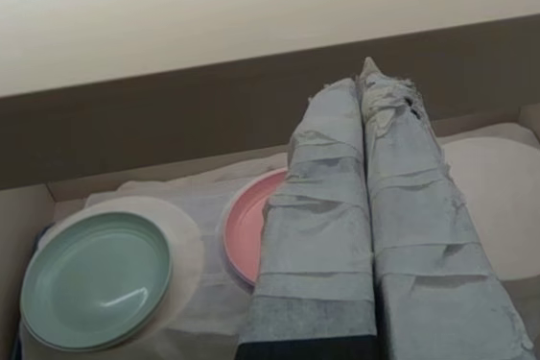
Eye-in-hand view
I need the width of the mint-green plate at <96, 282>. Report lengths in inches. 7.4
